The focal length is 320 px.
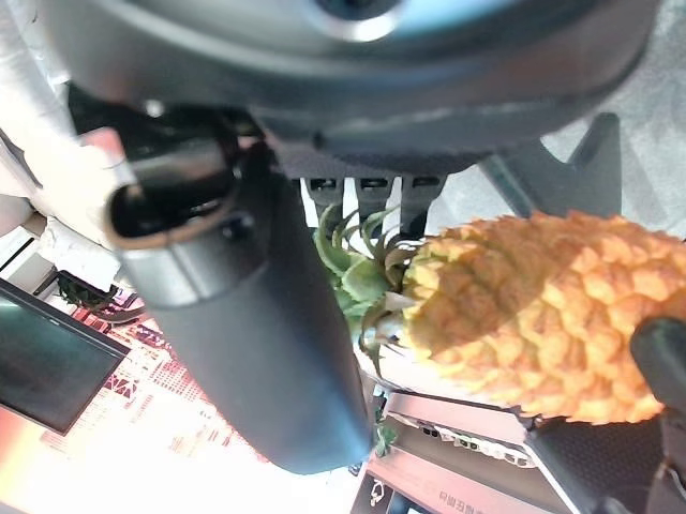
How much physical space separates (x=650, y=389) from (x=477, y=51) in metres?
0.152

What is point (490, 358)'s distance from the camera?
13.2 cm

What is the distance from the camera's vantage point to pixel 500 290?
133mm

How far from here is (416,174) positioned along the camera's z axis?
0.300 feet

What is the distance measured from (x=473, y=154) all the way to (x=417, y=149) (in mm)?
25

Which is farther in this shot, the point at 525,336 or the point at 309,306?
the point at 525,336

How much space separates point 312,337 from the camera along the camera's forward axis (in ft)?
0.229

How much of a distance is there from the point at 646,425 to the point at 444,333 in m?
0.125

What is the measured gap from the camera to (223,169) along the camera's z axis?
5.5 cm

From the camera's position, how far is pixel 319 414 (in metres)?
0.078

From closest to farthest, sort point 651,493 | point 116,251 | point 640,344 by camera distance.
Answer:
point 116,251 < point 640,344 < point 651,493

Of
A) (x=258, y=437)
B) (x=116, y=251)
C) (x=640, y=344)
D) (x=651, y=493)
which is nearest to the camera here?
(x=116, y=251)

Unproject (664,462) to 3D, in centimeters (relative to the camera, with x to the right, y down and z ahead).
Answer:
(16.0, 9.6, 15.1)

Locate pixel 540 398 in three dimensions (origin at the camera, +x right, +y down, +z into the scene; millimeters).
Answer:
(83, 55, 131)

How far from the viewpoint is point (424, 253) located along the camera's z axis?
0.506 feet

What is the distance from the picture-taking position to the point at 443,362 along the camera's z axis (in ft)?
0.453

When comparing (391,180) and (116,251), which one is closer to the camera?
(116,251)

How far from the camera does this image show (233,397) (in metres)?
0.071

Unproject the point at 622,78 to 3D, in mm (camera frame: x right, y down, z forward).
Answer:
(48, -31, 53)

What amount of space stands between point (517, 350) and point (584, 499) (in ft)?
0.387

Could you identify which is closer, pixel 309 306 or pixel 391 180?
pixel 309 306

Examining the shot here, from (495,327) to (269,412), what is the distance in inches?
3.89

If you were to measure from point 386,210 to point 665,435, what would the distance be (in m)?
0.177
